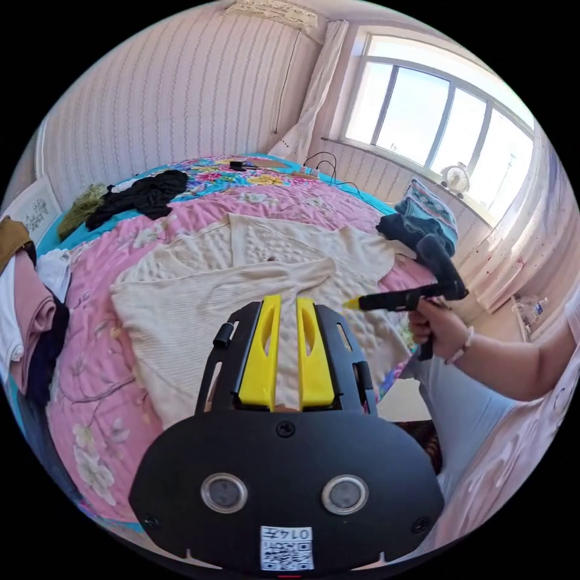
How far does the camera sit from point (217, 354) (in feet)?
0.251

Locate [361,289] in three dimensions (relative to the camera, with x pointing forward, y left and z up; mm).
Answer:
(398, -170, 18)

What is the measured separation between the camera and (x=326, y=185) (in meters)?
1.008

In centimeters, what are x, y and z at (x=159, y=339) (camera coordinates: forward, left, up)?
(23.3, 22.6, -7.3)

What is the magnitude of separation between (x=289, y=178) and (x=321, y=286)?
3.254 feet

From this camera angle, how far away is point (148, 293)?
27.4 cm

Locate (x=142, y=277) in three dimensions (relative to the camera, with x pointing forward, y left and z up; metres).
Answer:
(0.311, 0.357, 0.045)

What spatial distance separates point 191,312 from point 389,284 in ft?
1.650

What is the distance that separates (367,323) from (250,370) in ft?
1.069

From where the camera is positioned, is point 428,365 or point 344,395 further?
point 428,365

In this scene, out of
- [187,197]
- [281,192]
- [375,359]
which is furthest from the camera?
[281,192]

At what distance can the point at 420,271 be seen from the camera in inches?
21.52

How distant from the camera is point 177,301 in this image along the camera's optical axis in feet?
0.978

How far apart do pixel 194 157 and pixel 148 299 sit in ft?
6.055

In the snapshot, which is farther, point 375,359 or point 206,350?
point 375,359

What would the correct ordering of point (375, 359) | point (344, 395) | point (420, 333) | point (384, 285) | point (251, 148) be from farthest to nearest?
point (251, 148)
point (384, 285)
point (375, 359)
point (420, 333)
point (344, 395)

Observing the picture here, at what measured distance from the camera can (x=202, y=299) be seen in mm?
315

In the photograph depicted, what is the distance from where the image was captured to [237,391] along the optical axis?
0.203 feet

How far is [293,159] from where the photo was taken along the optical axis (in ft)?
5.510

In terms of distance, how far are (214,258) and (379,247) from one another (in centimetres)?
55.7

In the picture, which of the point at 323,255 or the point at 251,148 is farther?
the point at 251,148

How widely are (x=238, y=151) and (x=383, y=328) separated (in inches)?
84.25

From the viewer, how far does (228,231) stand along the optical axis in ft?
1.574
